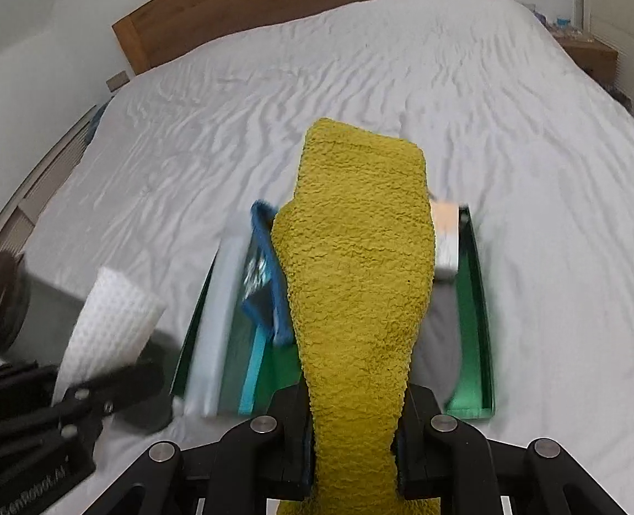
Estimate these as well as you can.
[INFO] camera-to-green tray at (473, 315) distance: 283 mm
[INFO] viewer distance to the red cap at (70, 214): no red cap in this image
